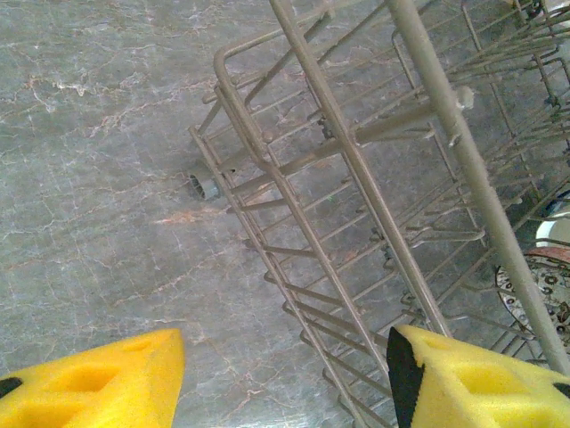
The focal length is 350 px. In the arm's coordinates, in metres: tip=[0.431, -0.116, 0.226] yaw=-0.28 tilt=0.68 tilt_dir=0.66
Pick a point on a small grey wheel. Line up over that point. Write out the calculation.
Small grey wheel: at (202, 182)
Spot straight below the gripper: (177, 277)
Error right in the picture ≈ 0.013 m
Error up in the picture ≈ 0.072 m
Picture right, in the arm's axes = (cos(yaw), sin(yaw)) = (cos(-0.28), sin(-0.28)) = (0.961, -0.276)
Picture up, in the arm's axes = (-sin(yaw), cos(yaw)) = (0.276, 0.961)
Move = error right × picture right + error up × picture up = 0.013 × (0.961, -0.276) + 0.072 × (0.276, 0.961) = (0.032, 0.066) m
Goal = tip + move = (0.431, -0.116) + (0.032, 0.066) = (0.463, -0.050) m
Length of the move = √(0.032² + 0.066²) = 0.073 m
Already lined up (within 0.02 m)? 0.073 ≥ 0.02, so no
